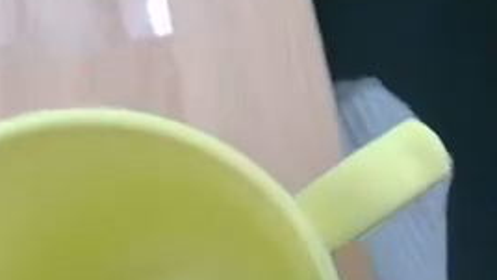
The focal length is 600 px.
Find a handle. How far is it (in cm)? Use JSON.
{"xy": [399, 164], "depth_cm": 11.1}
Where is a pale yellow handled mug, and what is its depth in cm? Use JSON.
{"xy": [65, 277], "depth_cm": 12.5}
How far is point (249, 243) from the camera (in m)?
0.123
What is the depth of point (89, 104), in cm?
19.5
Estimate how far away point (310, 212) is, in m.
0.109
